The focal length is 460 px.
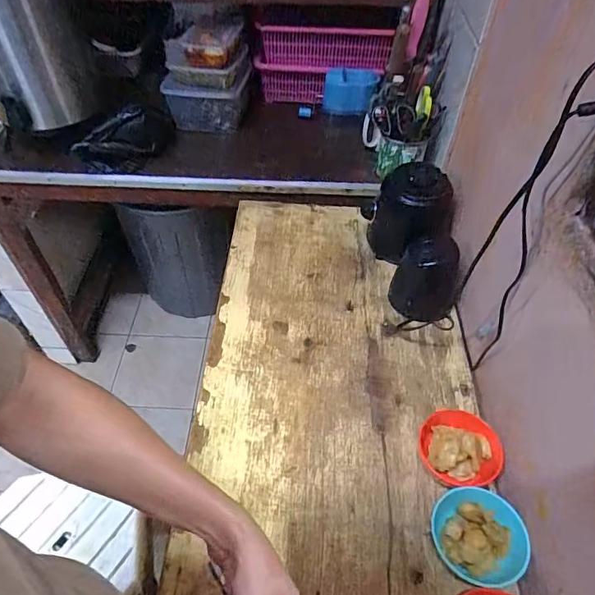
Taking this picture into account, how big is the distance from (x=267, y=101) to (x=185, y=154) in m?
0.269

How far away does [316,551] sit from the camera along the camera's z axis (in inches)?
22.84

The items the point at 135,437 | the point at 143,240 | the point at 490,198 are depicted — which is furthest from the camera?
the point at 143,240

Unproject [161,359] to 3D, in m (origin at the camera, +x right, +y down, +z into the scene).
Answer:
(-0.498, 0.225, 1.651)

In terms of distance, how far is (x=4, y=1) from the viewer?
864mm

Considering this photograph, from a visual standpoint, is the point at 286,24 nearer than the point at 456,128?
No

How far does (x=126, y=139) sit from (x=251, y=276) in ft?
1.490

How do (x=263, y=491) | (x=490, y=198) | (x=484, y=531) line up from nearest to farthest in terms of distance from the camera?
(x=484, y=531), (x=263, y=491), (x=490, y=198)

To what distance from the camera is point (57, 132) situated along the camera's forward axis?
1.023 meters

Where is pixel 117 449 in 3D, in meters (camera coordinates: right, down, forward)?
(-0.163, 0.138, 0.406)

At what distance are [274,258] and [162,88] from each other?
57.5cm

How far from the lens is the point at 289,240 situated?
38.80 inches

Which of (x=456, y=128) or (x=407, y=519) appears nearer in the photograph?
(x=407, y=519)

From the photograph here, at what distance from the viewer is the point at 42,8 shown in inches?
38.01

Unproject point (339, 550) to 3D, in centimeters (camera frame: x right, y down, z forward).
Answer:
(5.4, 32.6, 58.1)

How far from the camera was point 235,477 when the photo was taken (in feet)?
2.079

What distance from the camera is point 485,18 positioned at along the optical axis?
744 millimetres

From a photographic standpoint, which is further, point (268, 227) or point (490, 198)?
point (268, 227)

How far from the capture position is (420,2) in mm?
918

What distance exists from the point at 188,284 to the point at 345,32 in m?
0.941

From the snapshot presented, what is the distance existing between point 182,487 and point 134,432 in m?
0.069

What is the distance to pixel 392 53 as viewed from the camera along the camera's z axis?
110.2 cm

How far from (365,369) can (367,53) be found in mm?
813
